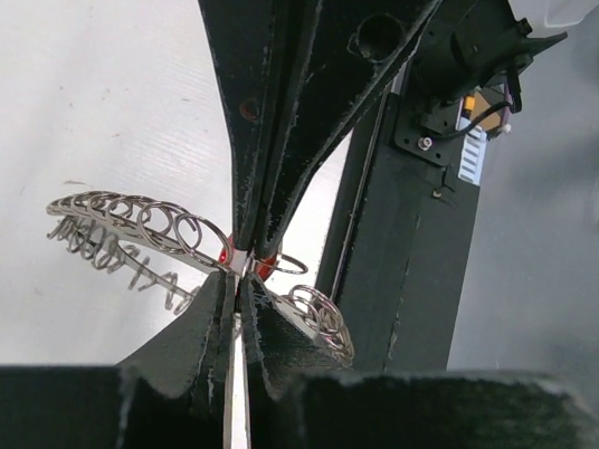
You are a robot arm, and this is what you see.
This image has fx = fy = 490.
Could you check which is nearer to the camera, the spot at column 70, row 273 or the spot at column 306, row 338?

spot at column 306, row 338

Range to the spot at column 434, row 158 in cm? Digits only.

53.3

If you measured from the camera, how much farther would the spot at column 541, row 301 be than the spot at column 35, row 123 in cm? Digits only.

17.4

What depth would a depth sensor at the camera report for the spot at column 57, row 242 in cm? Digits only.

37.8

